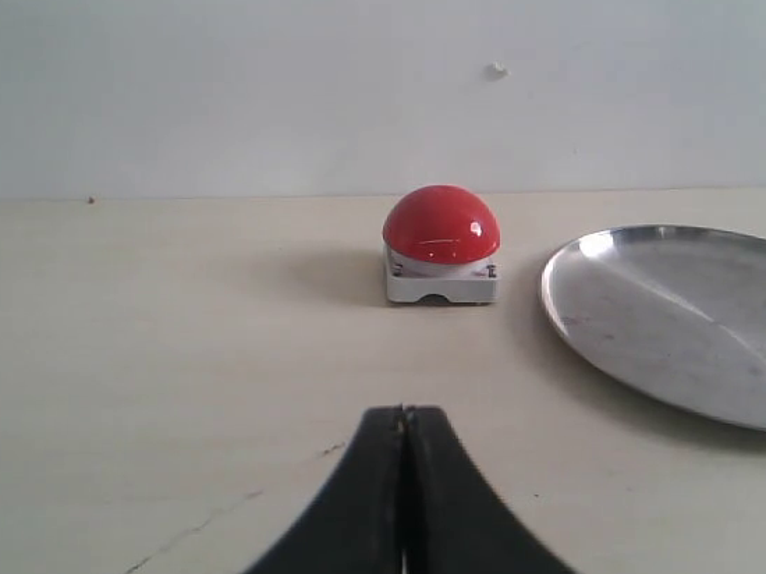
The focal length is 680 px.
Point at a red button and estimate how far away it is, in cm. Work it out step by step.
Position in the image: (440, 225)
Edge pixels: (385, 225), (496, 225)
Apparent size = 496 - 385 = 111 px
True size: about 8.8 cm
Depth = focal length * true size / apparent size = 680 * 8.8 / 111 = 53.9 cm
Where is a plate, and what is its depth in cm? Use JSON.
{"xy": [723, 325], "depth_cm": 51.0}
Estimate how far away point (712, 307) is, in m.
0.53
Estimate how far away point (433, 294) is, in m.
0.54
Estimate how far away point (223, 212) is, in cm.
71.1
